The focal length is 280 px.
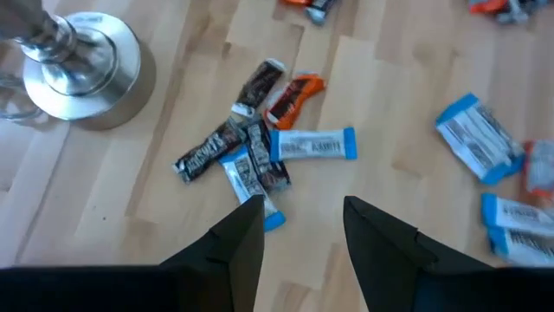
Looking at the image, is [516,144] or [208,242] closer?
[208,242]

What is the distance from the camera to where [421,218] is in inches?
11.53

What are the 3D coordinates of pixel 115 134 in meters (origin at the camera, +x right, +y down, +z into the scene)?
(-0.186, -0.027, 0.315)

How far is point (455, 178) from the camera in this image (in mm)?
300

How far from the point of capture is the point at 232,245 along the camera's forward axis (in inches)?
2.62

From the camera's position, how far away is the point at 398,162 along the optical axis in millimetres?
305

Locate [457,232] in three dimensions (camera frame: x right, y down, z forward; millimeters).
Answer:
(185, 77, 289)

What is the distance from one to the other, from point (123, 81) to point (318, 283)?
286 mm

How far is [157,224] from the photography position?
0.296m

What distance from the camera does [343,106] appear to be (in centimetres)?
31.8

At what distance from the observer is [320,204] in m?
0.297

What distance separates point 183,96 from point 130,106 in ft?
0.188

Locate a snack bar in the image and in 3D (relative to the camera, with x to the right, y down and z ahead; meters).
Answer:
(260, 147), at (-0.020, -0.012, 0.297)

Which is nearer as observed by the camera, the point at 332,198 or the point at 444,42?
the point at 332,198

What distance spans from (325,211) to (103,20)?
12.48 inches

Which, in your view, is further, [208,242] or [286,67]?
[286,67]

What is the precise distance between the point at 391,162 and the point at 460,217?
9.0 centimetres

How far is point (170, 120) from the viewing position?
318 millimetres
